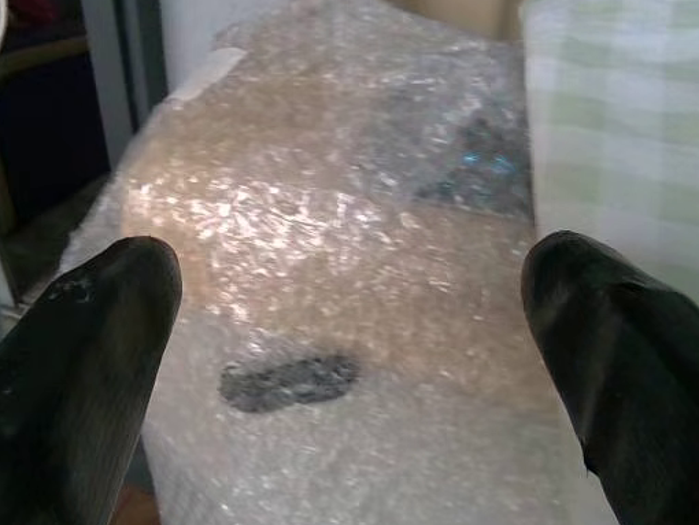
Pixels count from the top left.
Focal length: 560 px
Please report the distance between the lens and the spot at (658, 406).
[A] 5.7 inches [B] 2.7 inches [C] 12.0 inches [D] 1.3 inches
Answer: [B]
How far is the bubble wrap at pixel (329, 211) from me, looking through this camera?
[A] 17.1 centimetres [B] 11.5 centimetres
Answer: [A]
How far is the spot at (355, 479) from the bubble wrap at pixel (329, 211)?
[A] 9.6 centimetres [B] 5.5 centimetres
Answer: [A]
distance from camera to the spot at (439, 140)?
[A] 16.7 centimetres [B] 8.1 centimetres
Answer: [A]
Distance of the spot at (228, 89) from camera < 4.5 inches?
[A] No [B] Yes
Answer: [A]
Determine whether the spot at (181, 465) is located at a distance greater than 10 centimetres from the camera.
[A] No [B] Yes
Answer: [B]
